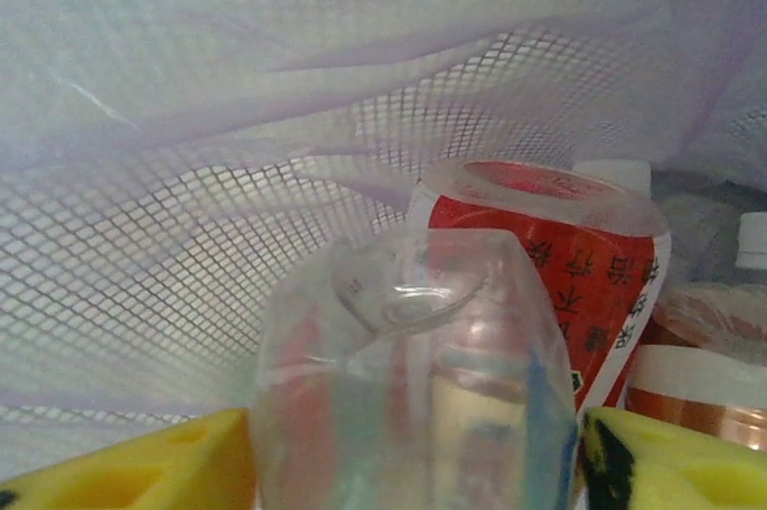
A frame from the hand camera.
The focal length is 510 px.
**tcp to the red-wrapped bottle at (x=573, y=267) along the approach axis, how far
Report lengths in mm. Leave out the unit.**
33

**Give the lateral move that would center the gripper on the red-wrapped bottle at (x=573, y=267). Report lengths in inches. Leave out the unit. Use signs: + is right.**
1.4

